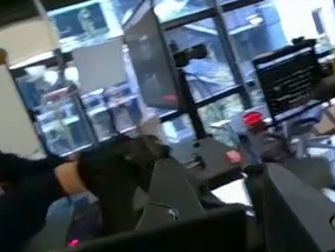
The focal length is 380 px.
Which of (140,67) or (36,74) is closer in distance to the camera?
(140,67)

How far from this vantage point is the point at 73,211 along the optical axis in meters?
1.40

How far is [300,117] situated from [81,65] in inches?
81.64

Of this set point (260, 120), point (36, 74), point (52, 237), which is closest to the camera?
point (52, 237)

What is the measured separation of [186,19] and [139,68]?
2.42 m

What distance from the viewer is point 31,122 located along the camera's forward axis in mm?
3152

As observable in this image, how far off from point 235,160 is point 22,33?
112.76 inches

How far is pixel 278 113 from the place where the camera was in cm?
243.6

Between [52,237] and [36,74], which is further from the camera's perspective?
[36,74]

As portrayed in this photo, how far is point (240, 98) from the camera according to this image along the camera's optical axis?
379.4 cm

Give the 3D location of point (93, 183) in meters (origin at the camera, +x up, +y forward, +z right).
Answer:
(-0.070, 0.492, -0.088)

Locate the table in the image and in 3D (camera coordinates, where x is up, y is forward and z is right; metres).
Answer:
(212, 152), at (-0.090, 1.295, 0.156)

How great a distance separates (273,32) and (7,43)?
245.1 cm

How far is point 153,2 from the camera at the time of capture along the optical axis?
1.09 meters

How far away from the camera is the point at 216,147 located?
1.32 meters

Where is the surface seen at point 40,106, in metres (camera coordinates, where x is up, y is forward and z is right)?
(0.170, 3.472, -1.058)

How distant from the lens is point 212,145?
138.4cm

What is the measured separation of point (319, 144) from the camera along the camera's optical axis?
375.9cm
